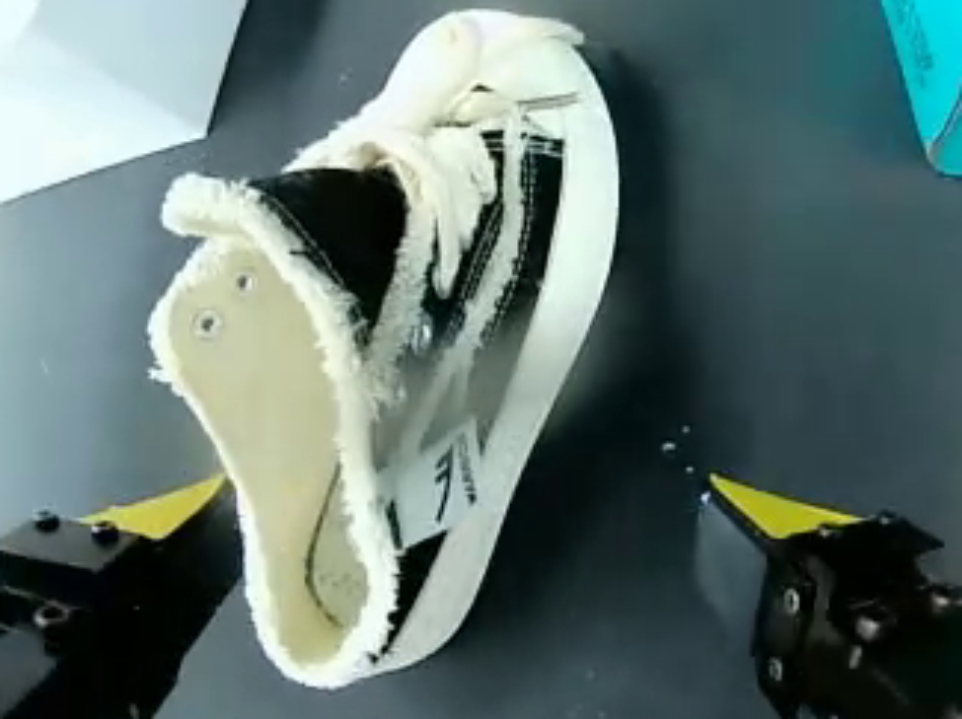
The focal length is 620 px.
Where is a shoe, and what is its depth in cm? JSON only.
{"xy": [368, 335], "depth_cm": 13.9}
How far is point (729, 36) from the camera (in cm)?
23.2
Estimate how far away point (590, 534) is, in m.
0.203
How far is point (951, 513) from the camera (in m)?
0.149
